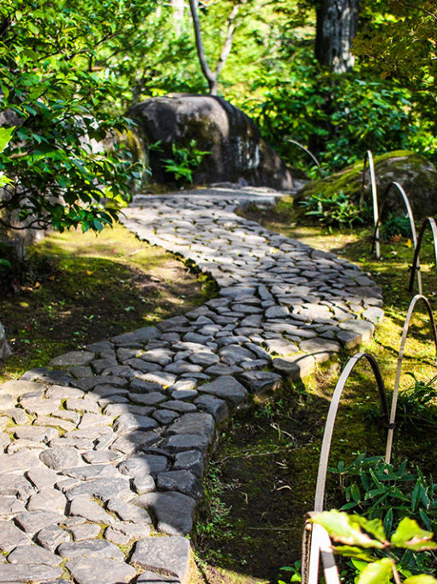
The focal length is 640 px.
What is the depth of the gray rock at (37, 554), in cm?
250.6
